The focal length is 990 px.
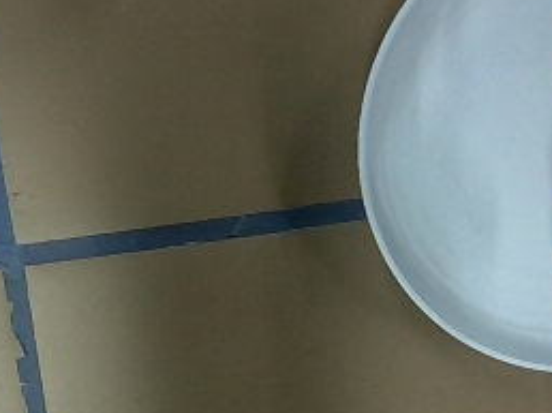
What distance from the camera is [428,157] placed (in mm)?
453

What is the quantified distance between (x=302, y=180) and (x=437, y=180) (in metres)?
0.060

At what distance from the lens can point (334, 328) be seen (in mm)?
459

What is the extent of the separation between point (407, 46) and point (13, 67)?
169 millimetres

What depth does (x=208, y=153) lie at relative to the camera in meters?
0.444

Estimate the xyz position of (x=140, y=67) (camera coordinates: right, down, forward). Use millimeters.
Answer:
(-59, -61, 436)

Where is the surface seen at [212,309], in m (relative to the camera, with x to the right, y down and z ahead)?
(-0.029, 0.047, 0.450)

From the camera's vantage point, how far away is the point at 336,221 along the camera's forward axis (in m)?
0.455

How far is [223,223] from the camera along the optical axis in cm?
44.7

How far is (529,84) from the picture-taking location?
459mm

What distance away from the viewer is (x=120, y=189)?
0.439 metres

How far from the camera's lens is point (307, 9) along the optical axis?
44.5 centimetres

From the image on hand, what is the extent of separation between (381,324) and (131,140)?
14.2 centimetres

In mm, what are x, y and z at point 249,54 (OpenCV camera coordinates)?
(-12, -66, 443)

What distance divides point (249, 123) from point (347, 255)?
75mm

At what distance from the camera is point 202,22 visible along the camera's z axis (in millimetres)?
438

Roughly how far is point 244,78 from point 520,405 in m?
0.200

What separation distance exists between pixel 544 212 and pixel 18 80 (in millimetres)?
243
